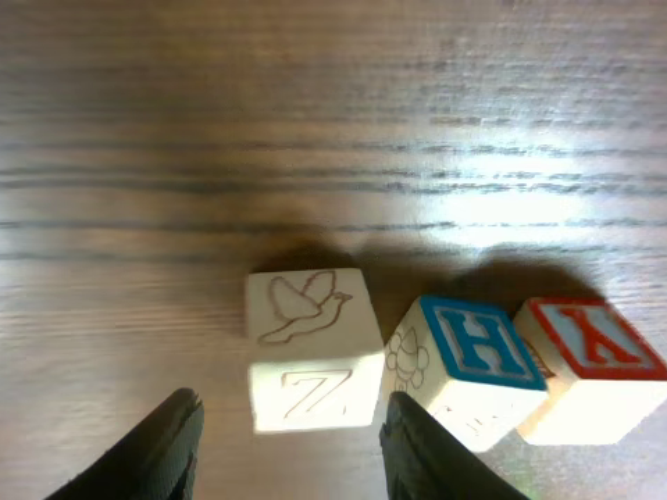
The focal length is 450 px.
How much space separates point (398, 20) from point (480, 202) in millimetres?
48

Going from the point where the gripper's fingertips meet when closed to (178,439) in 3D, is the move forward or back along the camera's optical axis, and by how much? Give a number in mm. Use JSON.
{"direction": "back", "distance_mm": 17}

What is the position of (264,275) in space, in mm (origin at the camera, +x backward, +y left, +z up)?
(-113, 18, -7)

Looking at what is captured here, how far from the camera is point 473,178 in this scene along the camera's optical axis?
4.25 inches

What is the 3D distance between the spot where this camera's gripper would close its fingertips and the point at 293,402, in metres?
0.007

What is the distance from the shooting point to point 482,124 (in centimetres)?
9.9

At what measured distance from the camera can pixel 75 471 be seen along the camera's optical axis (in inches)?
6.47

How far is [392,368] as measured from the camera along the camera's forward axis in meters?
0.135

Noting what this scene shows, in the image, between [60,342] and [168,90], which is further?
[60,342]

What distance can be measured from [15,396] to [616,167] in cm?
18.0

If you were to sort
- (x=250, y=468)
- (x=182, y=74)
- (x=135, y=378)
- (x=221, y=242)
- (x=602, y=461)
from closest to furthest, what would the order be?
(x=182, y=74) → (x=221, y=242) → (x=135, y=378) → (x=250, y=468) → (x=602, y=461)

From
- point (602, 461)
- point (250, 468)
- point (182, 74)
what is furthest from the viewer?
point (602, 461)

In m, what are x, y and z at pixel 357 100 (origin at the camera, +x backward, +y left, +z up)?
(-0.091, -0.005, 0.030)

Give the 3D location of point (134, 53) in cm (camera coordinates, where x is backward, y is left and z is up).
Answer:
(-7.8, 3.6, 3.6)

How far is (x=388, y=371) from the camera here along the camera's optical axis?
0.138 metres

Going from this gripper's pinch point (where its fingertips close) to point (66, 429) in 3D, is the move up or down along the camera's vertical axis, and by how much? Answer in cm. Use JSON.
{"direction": "down", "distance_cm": 2.8}

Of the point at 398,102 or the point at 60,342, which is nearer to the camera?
the point at 398,102

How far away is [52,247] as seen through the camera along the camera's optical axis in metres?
0.100

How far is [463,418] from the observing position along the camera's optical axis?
0.117 m

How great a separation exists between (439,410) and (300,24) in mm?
92

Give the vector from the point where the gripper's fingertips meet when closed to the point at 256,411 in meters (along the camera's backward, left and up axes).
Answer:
(-0.007, 0.008, -0.002)

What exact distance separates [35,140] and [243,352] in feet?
0.261

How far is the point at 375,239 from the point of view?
115 mm

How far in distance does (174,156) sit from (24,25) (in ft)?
0.111

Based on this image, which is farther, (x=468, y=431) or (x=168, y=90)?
(x=468, y=431)

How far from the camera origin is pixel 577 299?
0.141 metres

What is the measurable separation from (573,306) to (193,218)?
0.362 ft
